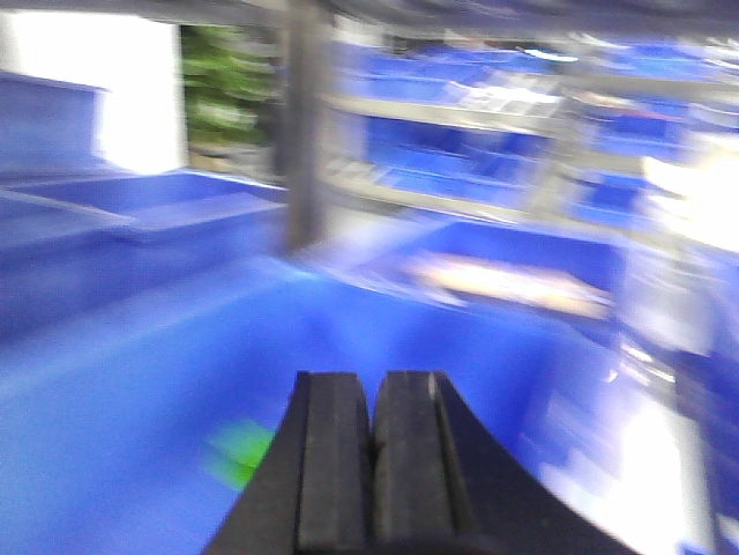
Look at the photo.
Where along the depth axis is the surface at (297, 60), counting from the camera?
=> 0.821 meters
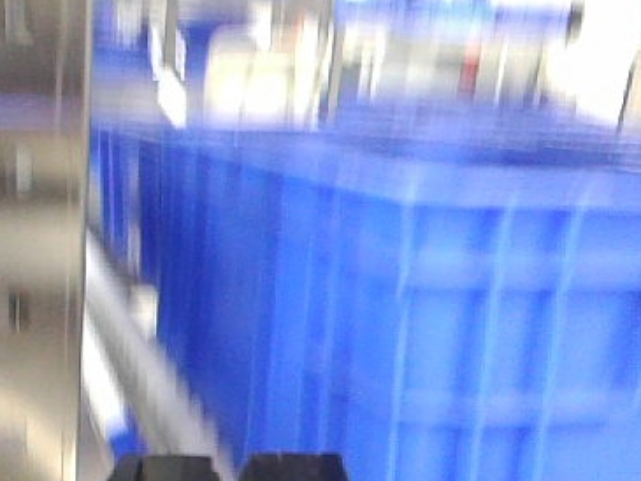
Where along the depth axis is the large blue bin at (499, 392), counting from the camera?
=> 0.318 meters
